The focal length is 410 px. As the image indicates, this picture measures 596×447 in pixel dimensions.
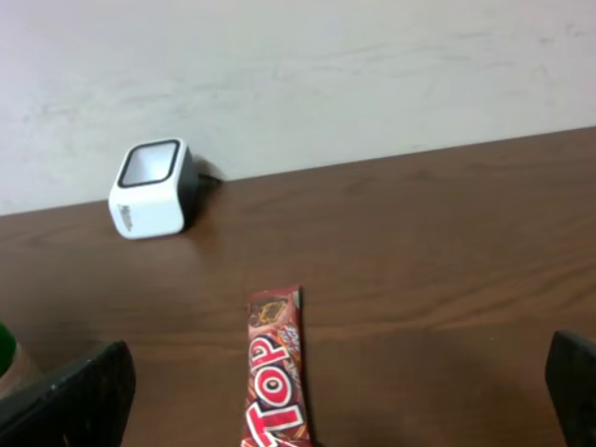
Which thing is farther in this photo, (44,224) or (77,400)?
(44,224)

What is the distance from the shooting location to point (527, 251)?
34.9cm

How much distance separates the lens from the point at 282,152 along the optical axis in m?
0.60

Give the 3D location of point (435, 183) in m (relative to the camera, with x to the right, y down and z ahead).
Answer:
(0.168, -0.049, 0.488)

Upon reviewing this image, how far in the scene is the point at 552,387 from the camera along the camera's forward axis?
8.6cm

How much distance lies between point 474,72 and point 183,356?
1.569 ft

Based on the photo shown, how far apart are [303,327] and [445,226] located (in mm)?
183

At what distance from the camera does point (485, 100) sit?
0.53 meters

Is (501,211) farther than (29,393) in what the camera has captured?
Yes

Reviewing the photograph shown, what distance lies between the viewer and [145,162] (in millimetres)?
539

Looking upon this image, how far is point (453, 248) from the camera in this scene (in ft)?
1.23

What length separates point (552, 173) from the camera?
0.45 meters

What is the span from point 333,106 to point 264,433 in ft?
1.41

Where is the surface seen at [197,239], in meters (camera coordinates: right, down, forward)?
(-0.117, 0.019, 0.496)

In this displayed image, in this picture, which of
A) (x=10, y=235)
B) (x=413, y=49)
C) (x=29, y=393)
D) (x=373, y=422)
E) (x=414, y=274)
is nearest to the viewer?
(x=29, y=393)

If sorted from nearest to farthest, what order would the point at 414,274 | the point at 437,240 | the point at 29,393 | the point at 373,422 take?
the point at 29,393 → the point at 373,422 → the point at 414,274 → the point at 437,240

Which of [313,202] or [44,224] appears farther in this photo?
[44,224]

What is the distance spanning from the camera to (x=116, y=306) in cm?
41.6

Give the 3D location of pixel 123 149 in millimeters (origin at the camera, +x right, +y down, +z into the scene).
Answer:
(-252, -108, 619)

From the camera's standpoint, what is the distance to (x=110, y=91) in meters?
0.58

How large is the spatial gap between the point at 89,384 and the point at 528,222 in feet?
1.32

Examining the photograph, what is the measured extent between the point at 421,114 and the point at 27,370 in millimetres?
504

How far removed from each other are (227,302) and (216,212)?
187 mm
